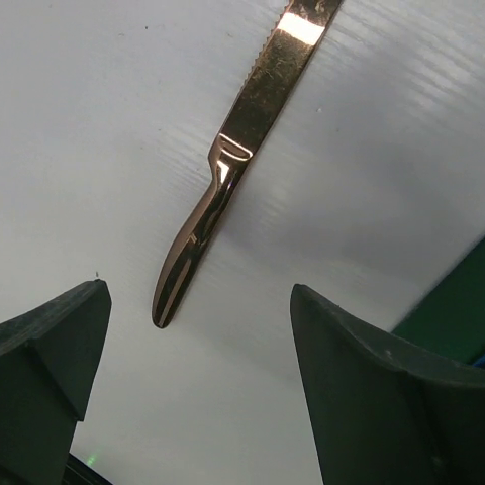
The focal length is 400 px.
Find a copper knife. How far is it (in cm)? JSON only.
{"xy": [293, 40], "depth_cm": 15.4}
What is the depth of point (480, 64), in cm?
13.7
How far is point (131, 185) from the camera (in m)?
0.205
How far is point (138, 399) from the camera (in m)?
0.265
